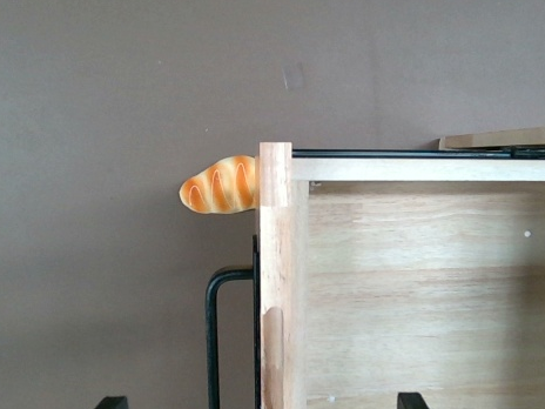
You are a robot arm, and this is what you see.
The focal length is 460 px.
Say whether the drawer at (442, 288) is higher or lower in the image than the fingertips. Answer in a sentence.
In the image, the drawer at (442, 288) appears higher than the fingertips.
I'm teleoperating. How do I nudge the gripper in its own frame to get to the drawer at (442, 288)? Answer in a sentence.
The TCP reaches the drawer at (442, 288) after a tool-frame translation of 13.2 cm right, 2.4 cm down and 20.0 cm forward.
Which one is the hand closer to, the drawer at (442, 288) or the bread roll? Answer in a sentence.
Out of the drawer and the bread roll, the TCP is closer to the drawer.
